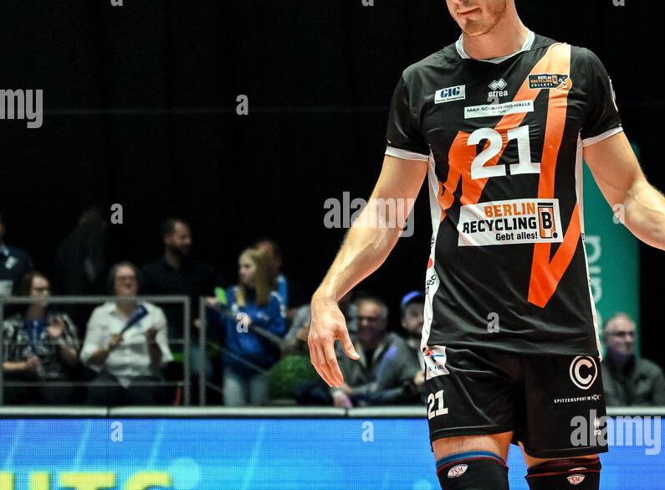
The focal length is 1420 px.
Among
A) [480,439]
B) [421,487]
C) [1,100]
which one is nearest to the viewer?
[480,439]

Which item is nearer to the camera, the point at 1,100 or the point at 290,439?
the point at 290,439

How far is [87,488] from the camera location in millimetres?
6395

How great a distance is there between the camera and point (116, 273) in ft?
24.3

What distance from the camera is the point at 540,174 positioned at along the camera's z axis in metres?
3.44

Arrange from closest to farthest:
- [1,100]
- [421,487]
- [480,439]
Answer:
[480,439], [421,487], [1,100]

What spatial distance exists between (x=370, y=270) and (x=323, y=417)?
2.82m

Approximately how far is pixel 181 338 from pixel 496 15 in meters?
4.13

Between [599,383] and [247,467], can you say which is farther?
[247,467]

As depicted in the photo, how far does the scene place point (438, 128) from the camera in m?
3.50

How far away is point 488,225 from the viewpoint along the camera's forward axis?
343cm

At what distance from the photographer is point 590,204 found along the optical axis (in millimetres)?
7484

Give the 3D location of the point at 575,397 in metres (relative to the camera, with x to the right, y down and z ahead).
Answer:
(0.59, 0.37, 3.41)

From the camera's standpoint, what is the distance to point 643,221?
11.4 feet

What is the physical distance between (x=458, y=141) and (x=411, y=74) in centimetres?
26

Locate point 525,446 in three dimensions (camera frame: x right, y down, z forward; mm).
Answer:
(473, 492, 3461)

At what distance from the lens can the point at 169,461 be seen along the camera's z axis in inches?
252

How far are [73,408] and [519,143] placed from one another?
141 inches

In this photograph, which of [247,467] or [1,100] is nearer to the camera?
[247,467]

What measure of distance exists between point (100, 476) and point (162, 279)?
1.55 meters

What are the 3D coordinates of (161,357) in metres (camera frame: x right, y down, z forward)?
(-0.85, 0.55, 7.04)

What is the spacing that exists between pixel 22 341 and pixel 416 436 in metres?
2.14

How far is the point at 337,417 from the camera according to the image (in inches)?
250
